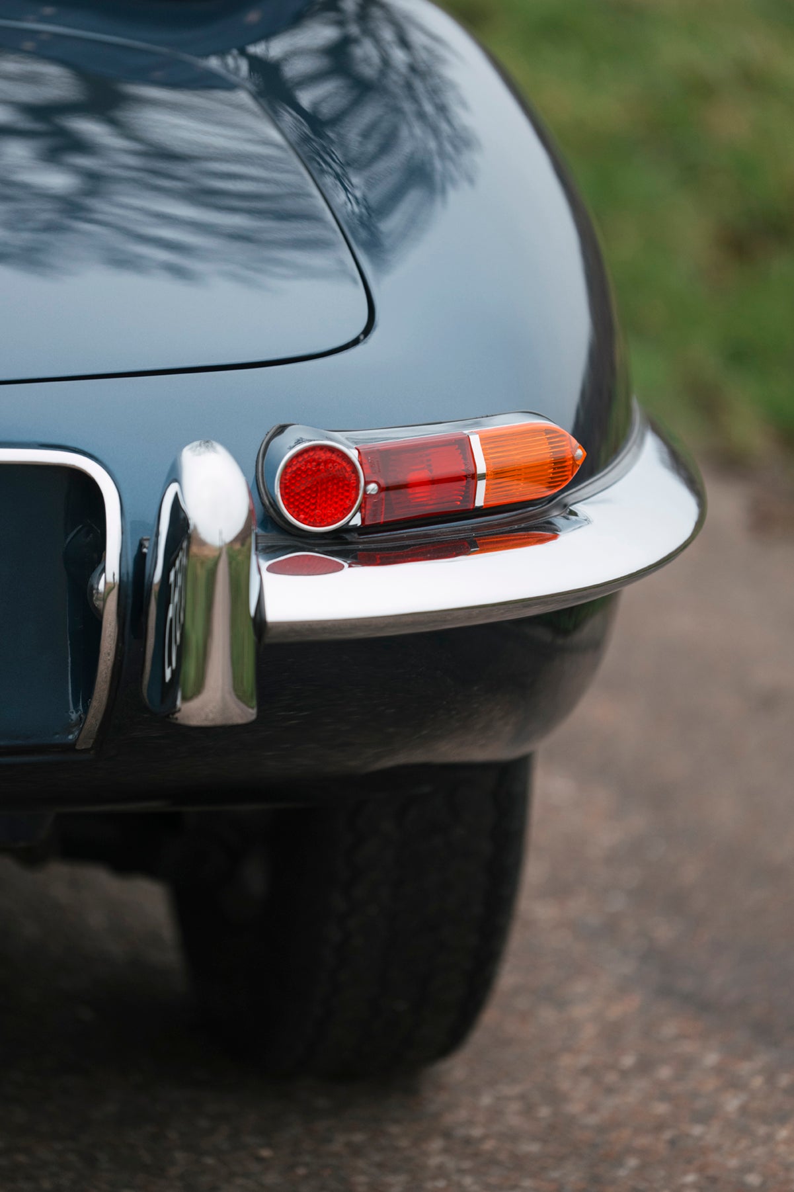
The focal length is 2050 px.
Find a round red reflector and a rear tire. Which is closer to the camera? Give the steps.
Round red reflector: pixel (320, 487), depth ≈ 125.6 cm
Rear tire: pixel (360, 923), depth ≈ 157.9 cm
Comparison: 125.6 < 157.9
Answer: round red reflector
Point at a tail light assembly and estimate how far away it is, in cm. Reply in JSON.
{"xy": [412, 471], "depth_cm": 127.3}
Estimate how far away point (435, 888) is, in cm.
157.6
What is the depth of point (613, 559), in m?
1.34
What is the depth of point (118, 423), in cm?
123.7
